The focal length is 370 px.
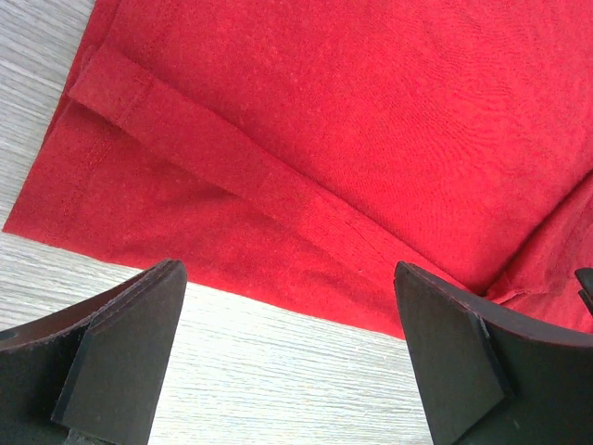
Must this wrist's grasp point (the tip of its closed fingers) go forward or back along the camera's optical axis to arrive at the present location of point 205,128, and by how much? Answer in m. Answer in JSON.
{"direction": "forward", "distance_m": 0.042}

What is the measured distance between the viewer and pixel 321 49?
227 millimetres

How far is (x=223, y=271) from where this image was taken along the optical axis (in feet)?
0.75

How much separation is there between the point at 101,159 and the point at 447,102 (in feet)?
0.79

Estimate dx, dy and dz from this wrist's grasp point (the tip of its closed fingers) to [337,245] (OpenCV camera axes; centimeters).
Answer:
(3.1, -0.4, 10.5)

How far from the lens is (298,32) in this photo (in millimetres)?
219

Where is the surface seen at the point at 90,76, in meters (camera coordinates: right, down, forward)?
(-0.092, -0.066, 0.160)

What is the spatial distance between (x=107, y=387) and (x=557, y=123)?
405 millimetres

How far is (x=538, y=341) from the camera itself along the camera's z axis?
0.211 ft

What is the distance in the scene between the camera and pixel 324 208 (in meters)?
0.24

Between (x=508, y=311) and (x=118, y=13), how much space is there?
0.687 ft

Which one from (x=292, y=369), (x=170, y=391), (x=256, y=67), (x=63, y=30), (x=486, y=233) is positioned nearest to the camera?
(x=63, y=30)

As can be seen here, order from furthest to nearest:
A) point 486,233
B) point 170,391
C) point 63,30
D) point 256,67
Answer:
point 486,233
point 170,391
point 256,67
point 63,30

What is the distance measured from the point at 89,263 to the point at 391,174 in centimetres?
20.6

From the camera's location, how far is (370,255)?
271 mm

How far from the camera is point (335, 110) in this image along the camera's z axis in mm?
240

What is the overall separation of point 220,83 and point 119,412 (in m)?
0.17

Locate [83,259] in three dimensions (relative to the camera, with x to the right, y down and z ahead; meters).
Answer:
(-0.118, 0.019, 0.199)

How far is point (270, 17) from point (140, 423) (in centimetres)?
20.9

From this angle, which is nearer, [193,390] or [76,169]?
[76,169]

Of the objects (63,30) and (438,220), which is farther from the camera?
(438,220)

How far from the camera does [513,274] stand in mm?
341

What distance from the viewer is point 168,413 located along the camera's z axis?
242 millimetres

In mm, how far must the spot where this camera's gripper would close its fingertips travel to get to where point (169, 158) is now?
86

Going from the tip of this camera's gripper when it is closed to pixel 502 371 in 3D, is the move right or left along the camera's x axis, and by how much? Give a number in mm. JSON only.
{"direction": "right", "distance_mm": 45}

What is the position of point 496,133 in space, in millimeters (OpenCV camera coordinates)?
(168, -77, 306)

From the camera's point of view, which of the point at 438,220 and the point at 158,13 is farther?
the point at 438,220
